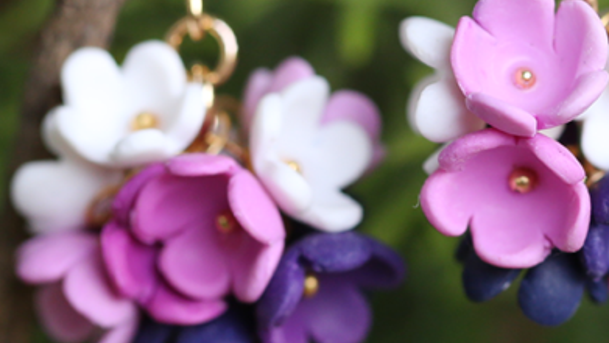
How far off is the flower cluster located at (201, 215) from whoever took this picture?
11.9 centimeters
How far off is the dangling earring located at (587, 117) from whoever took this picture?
11.4 centimeters
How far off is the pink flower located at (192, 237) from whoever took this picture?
11.9 centimeters
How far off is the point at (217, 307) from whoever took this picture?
11.8 centimeters
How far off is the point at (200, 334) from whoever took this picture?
11.9 centimeters
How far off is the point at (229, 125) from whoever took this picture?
12.4 centimeters
